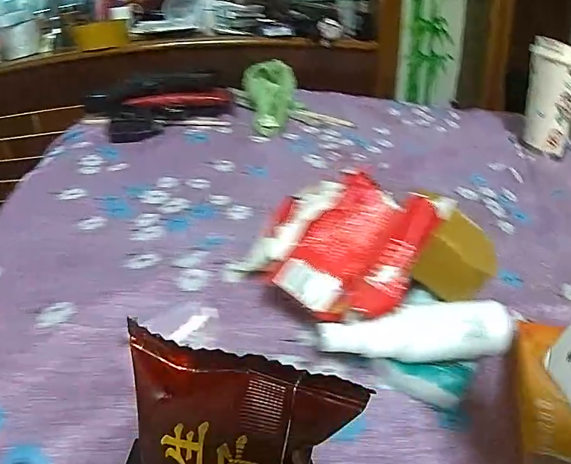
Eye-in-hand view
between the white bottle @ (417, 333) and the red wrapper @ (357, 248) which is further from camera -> The red wrapper.
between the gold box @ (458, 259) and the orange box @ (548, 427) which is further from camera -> The gold box.
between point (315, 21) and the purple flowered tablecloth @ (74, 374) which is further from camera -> Point (315, 21).
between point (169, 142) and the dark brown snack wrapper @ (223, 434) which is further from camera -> Point (169, 142).
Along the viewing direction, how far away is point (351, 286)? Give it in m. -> About 0.228 meters.
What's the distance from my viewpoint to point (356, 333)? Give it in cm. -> About 21.5 centimeters.
